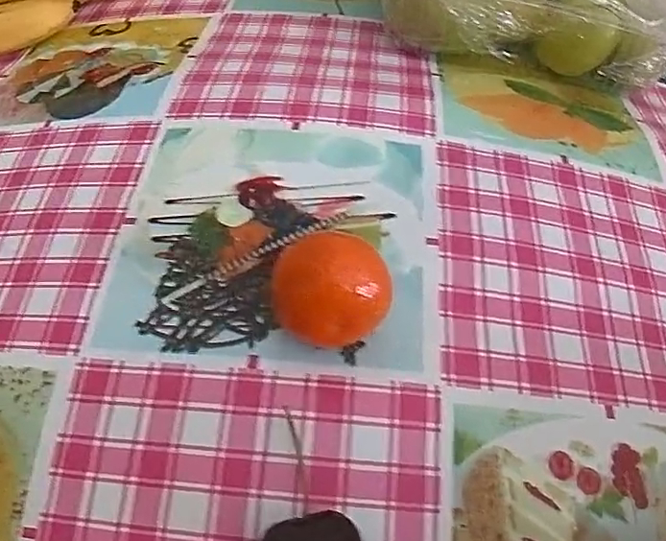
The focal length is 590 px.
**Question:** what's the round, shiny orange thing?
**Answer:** it's an orange citrus fruit, like a tangerine.

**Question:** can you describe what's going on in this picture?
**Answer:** some fruit is laid out on a tablecloth with a pink and white checked pattern and printed pictures of food. a citrus fruit sits near the middle, a dark fruit with a long stem is at the bottom edge, and some green fruit wrapped in clear plastic is at the top right. a bit of something yellow also shows in the top left corner.

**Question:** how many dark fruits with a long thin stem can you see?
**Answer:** there's just one, partly cut off at the bottom.

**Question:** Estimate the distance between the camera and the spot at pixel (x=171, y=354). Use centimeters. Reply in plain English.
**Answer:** Roughly 19.2 centimeters.

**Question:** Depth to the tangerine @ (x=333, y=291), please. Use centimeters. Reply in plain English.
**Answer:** Around 17.4 centimeters.

